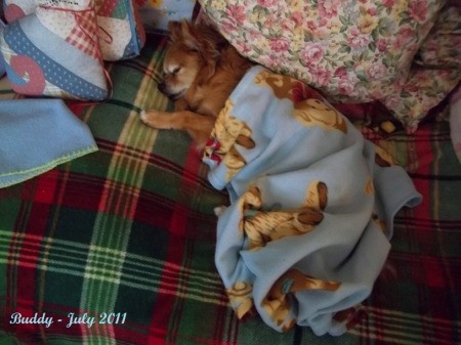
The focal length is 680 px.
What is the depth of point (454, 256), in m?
1.197
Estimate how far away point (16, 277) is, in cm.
113.6
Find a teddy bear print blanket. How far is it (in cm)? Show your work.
Pixel: (299, 206)
Endpoints: (270, 73), (326, 333)
Apparent span = √((326 − 270)² + (333 − 73)²) = 266 px
Real span ≈ 46.0 cm
Depth = focal length × real span / apparent span = 680 × 46.0 / 266 = 117.6 cm
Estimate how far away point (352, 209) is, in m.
1.182
